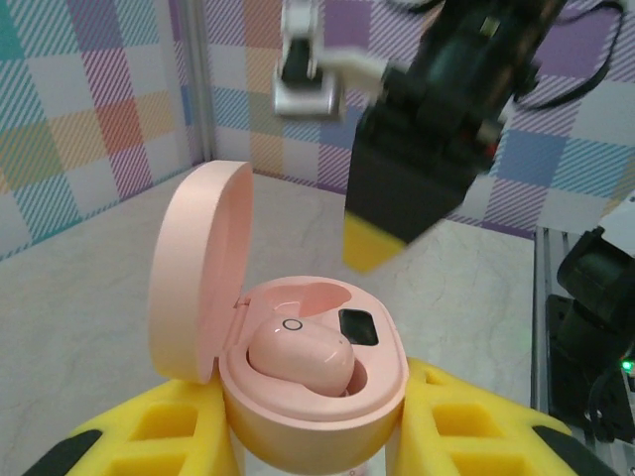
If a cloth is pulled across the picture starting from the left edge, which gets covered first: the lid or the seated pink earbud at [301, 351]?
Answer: the lid
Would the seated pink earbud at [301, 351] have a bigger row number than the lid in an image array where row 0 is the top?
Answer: yes
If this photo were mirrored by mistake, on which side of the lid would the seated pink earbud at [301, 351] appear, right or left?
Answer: left
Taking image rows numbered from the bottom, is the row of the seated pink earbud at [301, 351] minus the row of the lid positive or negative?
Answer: negative
